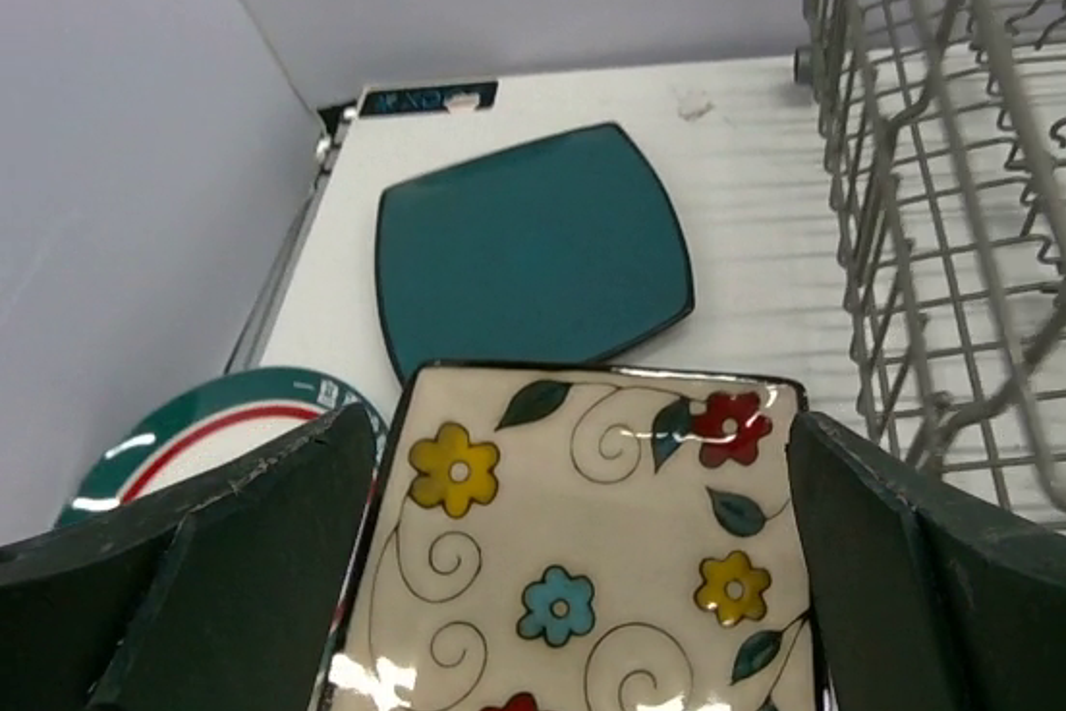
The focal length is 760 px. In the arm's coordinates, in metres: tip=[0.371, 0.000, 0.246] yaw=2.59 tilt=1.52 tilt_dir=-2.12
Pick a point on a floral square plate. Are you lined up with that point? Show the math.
Floral square plate: at (576, 619)
Going straight down, the gripper lands at: (660, 683)
Offset right in the image ≈ -0.036 m
Offset up in the image ≈ 0.027 m
Image right, in the arm's axes = (cos(yaw), sin(yaw)) = (cos(2.59), sin(2.59)) = (-0.852, 0.524)
Image up, in the arm's axes = (-sin(yaw), cos(yaw)) = (-0.524, -0.852)
Move = offset right × image right + offset up × image up = -0.036 × (-0.852, 0.524) + 0.027 × (-0.524, -0.852) = (0.017, -0.042) m
Goal = tip + move = (0.371, 0.000) + (0.017, -0.042) = (0.388, -0.042) m
Length of the move = √(0.017² + (-0.042)²) = 0.045 m
Lined up (within 0.02 m)? 0.045 ≥ 0.02, so no
